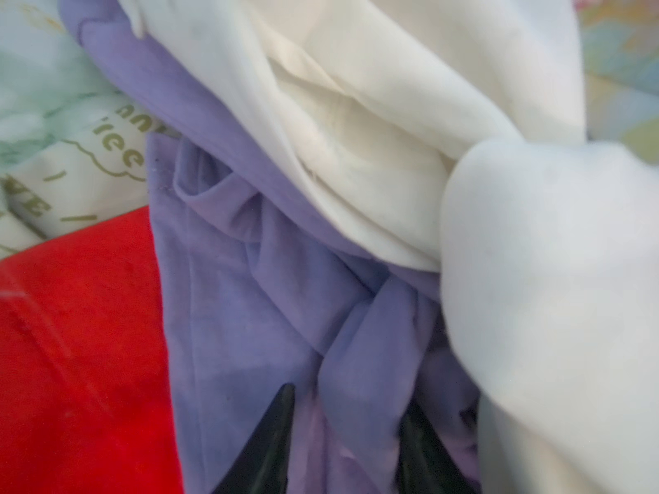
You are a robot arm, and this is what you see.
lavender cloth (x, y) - x=245, y=278
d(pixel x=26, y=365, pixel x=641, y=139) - 6.8 inches
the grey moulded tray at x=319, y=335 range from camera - not in this picture
